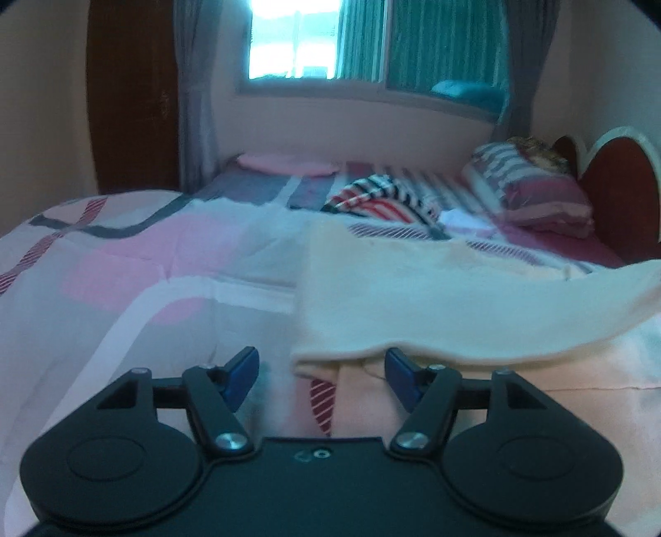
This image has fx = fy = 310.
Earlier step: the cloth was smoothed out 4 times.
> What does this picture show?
A bedroom seen from a black gripper, with patterned bedding, a pale cloth laid on top, pillows, and a curtained window at the back.
> In terms of depth, which comes first from the camera: point x=108, y=275 or point x=295, y=226?
point x=108, y=275
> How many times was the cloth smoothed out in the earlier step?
4 times
> dist the point at pixel x=124, y=264 to the cream cloth at pixel x=455, y=298 (centimeters)? Just the number.
28.3
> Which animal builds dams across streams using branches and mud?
The beaver
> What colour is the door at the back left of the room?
Dark brown
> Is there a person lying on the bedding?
No, nobody is lying there.
